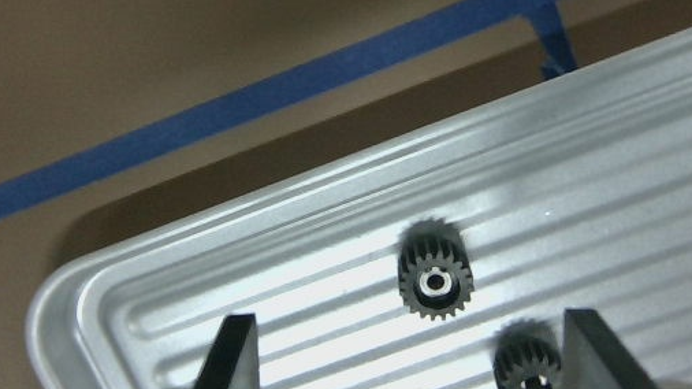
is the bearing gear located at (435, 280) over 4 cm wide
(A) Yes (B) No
B

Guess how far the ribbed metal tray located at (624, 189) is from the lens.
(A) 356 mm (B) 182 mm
B

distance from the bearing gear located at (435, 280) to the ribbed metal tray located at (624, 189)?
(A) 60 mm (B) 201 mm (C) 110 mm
A

